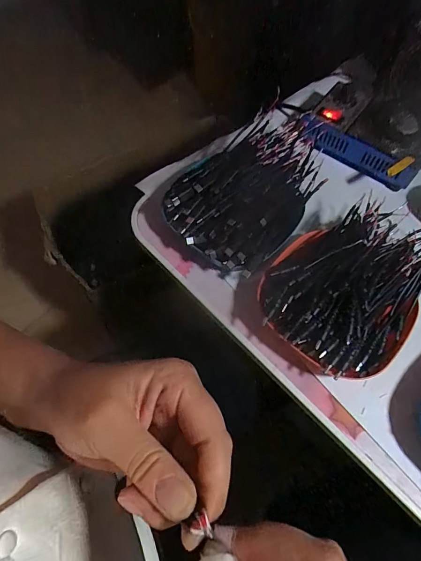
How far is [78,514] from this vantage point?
0.220 meters

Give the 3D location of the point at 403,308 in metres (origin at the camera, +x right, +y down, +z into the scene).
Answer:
(0.181, 0.027, 0.349)

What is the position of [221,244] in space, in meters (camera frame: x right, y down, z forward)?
(0.011, -0.036, 0.375)

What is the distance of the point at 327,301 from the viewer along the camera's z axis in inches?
12.79

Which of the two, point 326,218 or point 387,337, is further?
point 326,218

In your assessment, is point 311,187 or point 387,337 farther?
point 311,187

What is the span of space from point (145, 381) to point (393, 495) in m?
0.253

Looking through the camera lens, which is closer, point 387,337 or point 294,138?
point 387,337

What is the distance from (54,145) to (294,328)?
66.2 centimetres

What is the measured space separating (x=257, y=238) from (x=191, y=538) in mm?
275

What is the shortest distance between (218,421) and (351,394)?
206mm

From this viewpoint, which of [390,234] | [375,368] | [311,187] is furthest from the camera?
[311,187]

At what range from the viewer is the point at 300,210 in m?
0.404

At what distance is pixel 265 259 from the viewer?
37.7cm

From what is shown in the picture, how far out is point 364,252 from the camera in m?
0.351

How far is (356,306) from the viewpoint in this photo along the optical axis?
12.92 inches

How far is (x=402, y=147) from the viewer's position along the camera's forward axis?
1.414ft

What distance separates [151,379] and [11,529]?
99mm

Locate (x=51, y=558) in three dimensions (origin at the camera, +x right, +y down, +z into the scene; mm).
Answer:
(-83, 145, 194)

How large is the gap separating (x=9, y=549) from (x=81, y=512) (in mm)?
47

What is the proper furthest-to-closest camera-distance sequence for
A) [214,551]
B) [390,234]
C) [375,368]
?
[390,234] > [375,368] > [214,551]

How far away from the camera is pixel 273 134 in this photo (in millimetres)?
414

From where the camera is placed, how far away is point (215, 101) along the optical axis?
0.743 metres
